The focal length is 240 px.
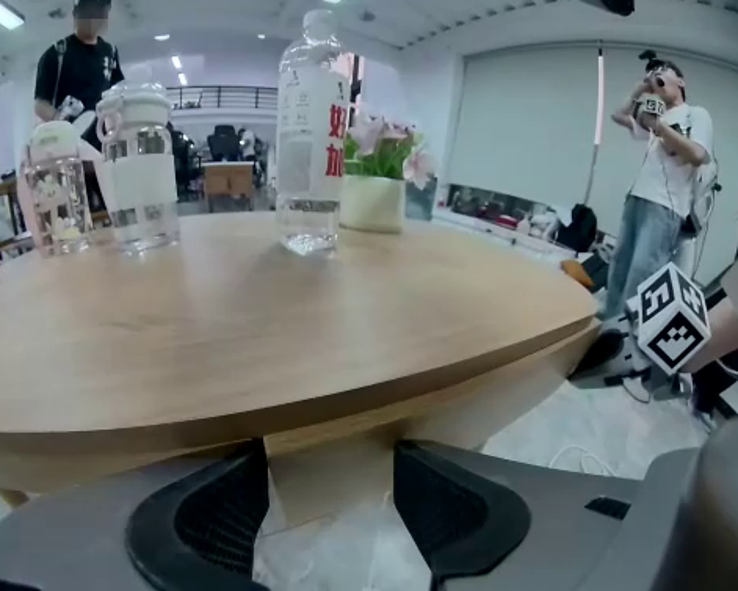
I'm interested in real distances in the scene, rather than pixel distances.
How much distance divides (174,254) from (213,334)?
152 millimetres

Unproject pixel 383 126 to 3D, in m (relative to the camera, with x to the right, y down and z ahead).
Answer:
(0.026, -0.234, 0.302)

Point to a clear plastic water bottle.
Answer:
[309, 132]

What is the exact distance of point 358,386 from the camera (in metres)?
0.076

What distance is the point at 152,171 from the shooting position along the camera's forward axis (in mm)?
165

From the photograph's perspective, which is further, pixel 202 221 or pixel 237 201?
pixel 237 201

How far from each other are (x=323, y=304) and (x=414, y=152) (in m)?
0.266

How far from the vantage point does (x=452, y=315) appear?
135 mm

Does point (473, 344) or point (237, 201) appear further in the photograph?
point (237, 201)

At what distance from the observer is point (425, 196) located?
3058 mm

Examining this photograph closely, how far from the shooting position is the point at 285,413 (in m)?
0.065

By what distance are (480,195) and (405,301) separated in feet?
10.650

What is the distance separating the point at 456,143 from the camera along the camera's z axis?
2.873 m

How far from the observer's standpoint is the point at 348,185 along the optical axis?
0.329 m

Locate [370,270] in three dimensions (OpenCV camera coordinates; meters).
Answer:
(0.001, -0.019, 0.185)

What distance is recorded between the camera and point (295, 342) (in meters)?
0.091

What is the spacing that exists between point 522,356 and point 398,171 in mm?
293

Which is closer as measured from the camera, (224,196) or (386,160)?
(386,160)
